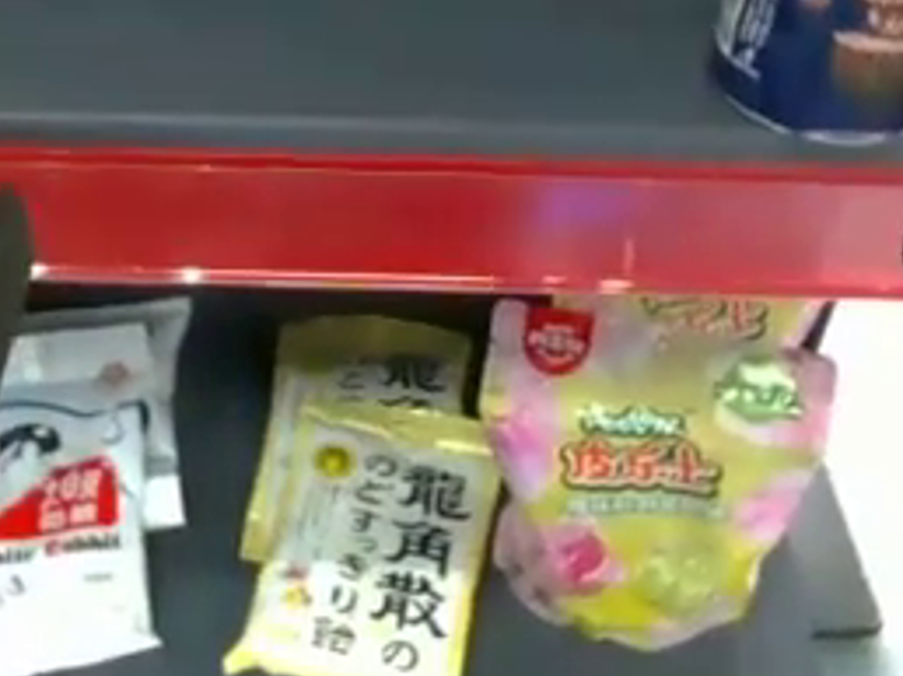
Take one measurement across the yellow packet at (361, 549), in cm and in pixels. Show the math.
Real size ~ 11.9 cm
Edges: (285, 532), (476, 575)
Size in the image = sqrt((476 - 285)**2 + (575 - 532)**2) = 196 px
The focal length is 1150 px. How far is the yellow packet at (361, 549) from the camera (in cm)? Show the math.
Depth = focal length * real size / size in the image = 1150 * 11.9 / 196 = 69.8 cm
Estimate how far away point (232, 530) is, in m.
0.731
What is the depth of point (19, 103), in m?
0.340
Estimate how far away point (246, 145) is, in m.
0.326
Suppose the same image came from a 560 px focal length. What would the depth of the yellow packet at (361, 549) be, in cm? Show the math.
Depth = focal length * real size / size in the image = 560 * 11.9 / 196 = 34.0 cm
